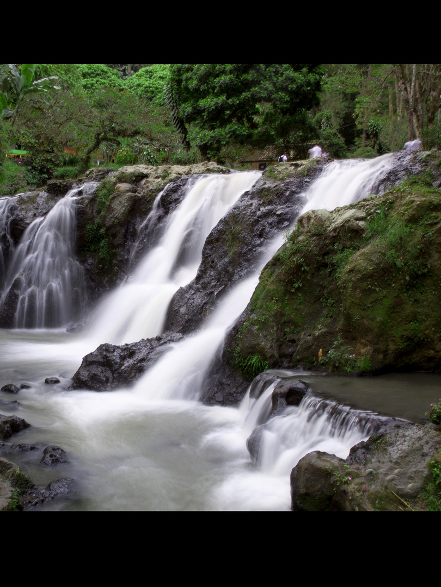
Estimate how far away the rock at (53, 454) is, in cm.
559.8
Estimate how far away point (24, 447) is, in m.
5.828
